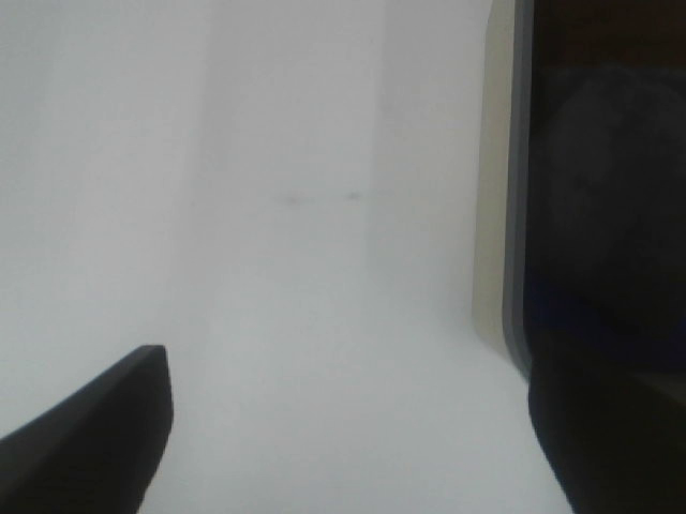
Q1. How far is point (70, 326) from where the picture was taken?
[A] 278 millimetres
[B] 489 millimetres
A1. B

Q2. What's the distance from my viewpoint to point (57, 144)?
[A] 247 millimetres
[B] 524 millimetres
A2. B

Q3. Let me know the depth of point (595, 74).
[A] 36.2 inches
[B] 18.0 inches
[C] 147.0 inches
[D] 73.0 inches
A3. B

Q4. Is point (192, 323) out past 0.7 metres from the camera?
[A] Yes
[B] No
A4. B

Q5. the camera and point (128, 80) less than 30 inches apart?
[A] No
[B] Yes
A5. B

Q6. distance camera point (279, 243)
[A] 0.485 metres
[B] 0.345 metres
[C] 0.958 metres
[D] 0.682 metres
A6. A

